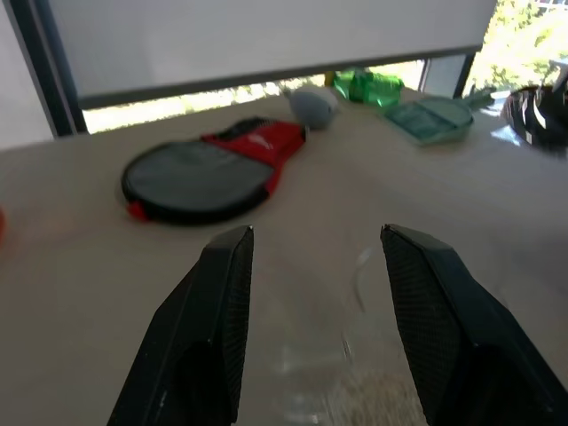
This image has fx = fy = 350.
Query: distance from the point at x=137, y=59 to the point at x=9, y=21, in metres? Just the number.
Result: 0.205
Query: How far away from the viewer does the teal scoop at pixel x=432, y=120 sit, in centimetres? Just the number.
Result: 61.7
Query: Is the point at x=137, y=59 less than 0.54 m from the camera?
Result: nope
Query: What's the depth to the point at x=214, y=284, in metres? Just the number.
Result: 0.068
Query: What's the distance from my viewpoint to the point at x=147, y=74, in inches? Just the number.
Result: 28.7
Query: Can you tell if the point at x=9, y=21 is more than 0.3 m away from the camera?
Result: yep
